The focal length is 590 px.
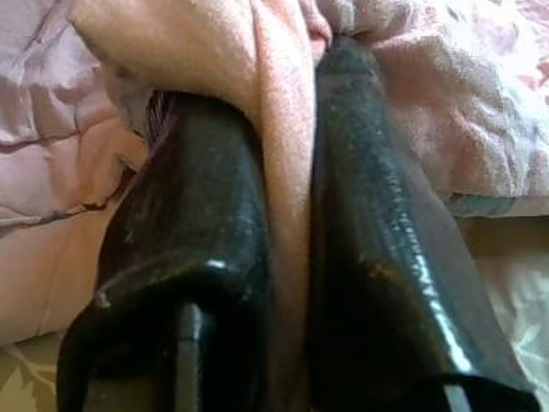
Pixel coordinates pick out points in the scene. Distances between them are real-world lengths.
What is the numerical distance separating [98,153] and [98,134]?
0.01 metres

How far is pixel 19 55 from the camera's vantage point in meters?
0.39

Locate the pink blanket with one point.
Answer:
[222,7]

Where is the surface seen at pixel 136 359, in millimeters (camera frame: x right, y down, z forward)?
(-18, 20, 76)

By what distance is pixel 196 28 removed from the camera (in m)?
0.06

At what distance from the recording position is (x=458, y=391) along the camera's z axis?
0.237ft

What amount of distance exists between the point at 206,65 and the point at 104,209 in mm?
312

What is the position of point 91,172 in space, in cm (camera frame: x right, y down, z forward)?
(-11.7, -2.2, 36.3)

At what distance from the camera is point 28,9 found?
42.8cm

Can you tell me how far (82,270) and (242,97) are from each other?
11.81 inches

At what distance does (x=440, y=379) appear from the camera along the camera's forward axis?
73 millimetres

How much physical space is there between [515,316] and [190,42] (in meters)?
0.34

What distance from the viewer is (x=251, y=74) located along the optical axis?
0.06 metres

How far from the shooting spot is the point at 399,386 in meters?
0.08

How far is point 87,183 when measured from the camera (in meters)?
0.36

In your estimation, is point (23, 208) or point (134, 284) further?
point (23, 208)

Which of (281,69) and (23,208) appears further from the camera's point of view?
(23,208)
